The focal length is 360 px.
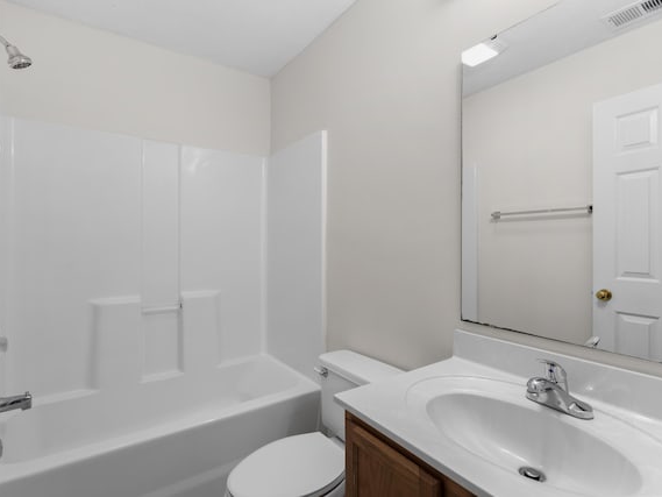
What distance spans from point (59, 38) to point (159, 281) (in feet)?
4.71

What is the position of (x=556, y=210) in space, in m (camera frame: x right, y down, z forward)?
(0.66, -0.11, 1.05)

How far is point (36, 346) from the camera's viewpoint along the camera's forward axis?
72.8 inches

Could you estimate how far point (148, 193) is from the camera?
2167 mm

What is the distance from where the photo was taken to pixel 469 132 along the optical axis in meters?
1.26

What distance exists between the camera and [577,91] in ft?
3.32

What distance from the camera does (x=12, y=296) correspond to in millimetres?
1794

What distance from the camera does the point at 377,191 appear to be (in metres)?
1.65

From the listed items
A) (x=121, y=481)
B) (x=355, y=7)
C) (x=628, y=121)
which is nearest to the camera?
(x=628, y=121)

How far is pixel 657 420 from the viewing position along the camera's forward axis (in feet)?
2.77

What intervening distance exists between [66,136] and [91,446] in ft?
5.18

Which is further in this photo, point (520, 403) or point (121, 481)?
point (121, 481)

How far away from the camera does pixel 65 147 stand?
6.30 ft

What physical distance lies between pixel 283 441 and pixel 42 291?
4.93 feet

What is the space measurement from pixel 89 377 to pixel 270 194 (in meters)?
1.57

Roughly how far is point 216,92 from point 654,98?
2.32 m

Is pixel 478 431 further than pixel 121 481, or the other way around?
pixel 121 481

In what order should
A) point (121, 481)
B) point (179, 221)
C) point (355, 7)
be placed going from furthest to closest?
point (179, 221) > point (355, 7) > point (121, 481)

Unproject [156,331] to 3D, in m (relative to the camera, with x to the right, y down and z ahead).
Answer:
(-1.08, 0.51, 2.19)

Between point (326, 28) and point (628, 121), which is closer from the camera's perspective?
point (628, 121)

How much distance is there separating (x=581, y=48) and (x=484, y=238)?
593mm

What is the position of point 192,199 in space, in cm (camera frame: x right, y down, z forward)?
(-91, -32, 232)

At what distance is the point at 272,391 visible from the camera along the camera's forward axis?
2268 millimetres
